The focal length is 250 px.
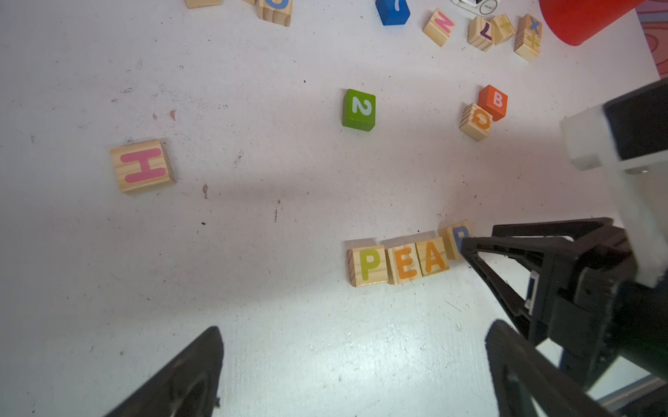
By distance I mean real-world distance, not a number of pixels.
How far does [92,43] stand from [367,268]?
271mm

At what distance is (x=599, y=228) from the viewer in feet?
0.544

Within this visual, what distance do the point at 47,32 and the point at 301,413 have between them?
0.324 meters

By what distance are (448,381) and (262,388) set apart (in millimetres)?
162

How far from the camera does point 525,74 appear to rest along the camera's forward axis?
0.337m

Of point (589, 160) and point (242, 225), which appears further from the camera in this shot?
point (242, 225)

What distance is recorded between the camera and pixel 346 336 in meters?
0.213

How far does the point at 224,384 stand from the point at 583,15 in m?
0.597

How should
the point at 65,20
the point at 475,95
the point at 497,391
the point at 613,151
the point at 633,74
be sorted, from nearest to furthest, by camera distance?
the point at 497,391 → the point at 613,151 → the point at 65,20 → the point at 475,95 → the point at 633,74

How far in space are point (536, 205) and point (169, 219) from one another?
384 mm

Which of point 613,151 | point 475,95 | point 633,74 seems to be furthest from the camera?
point 633,74

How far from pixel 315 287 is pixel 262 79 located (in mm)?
180

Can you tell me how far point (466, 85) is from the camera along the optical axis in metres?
0.301

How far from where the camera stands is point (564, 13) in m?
0.354

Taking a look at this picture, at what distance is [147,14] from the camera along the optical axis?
212 millimetres

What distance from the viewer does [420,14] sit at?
0.301 metres

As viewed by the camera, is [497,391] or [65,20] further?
[65,20]

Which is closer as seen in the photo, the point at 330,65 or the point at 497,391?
the point at 497,391

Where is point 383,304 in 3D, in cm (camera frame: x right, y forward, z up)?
(4.4, 22.6, -7.9)

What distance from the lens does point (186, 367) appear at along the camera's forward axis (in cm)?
7.8

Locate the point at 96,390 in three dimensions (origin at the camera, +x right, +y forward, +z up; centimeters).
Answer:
(-14.7, 16.7, -10.6)

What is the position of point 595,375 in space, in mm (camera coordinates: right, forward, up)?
(144, 136, -86)

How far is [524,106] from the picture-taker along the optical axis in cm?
32.4
